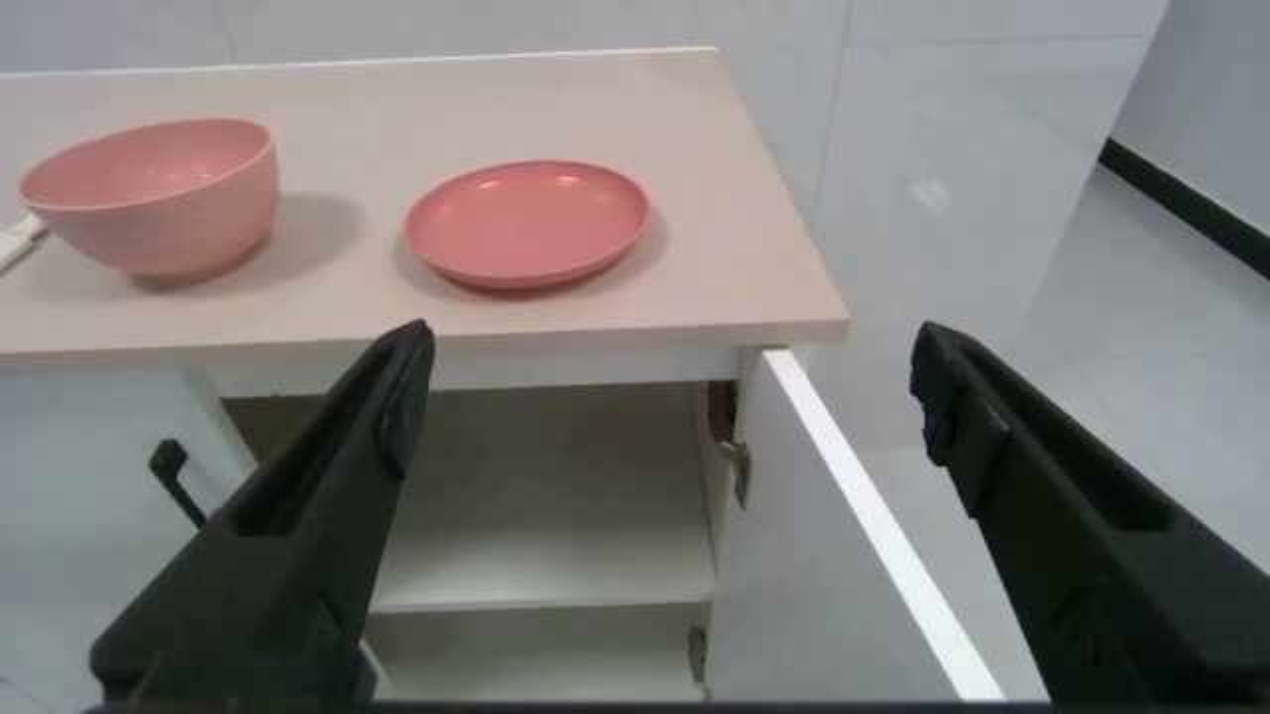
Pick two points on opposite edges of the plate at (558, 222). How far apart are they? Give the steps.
Actual size ≈ 16.7 cm
Opposite edges: (405, 233), (649, 216)
Size in pixels = √((649 - 405)² + (233 - 216)²) = 245 px
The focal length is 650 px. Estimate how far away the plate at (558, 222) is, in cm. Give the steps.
Distance from the camera = focal length × actual size / size in pixels = 650 × 16.7 / 245 = 44.3 cm
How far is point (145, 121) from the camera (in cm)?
67.4
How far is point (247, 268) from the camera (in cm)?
44.3
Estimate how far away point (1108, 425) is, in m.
1.274
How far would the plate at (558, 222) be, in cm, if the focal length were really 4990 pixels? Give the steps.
Distance from the camera = focal length × actual size / size in pixels = 4990 × 16.7 / 245 = 340.1 cm
